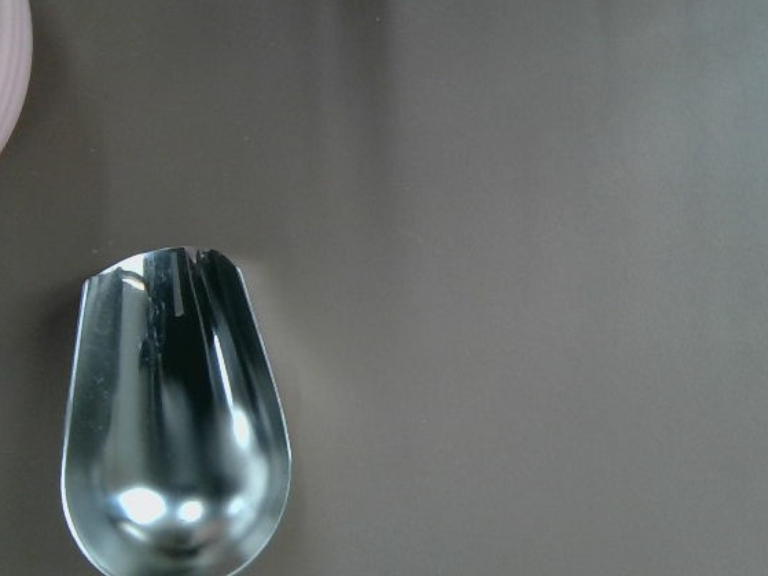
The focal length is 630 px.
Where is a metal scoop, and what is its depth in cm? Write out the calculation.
Location: (176, 461)
Edge pixels: (66, 434), (286, 434)
Size in pixels = 286 - 66 = 220 px
True size ≈ 9.3 cm
Depth = focal length * true size / size in pixels = 630 * 9.3 / 220 = 26.6 cm
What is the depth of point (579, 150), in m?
0.306
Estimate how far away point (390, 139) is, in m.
0.302
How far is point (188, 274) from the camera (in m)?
0.289
